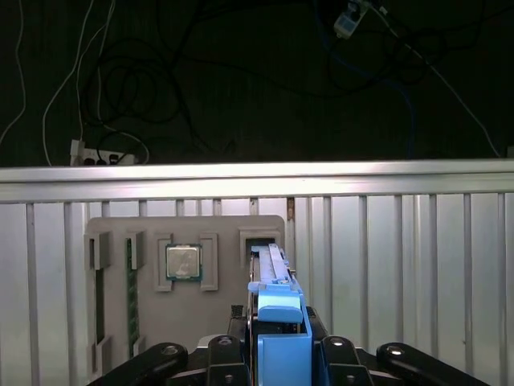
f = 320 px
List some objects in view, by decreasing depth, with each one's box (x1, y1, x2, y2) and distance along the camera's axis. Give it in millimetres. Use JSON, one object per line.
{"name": "blue cable", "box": [313, 0, 416, 158], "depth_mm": 1201}
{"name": "black cable", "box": [182, 55, 346, 99], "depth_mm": 1184}
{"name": "white power strip", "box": [333, 0, 369, 39], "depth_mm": 1179}
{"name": "black cable", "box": [81, 38, 210, 151], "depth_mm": 1175}
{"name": "white power strip", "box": [70, 140, 137, 166], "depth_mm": 1129}
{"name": "gray plastic tray", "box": [84, 216, 284, 377], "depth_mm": 323}
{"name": "silver CPU chip", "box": [166, 244, 201, 280], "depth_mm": 322}
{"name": "green RAM module", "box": [126, 239, 140, 359], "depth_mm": 319}

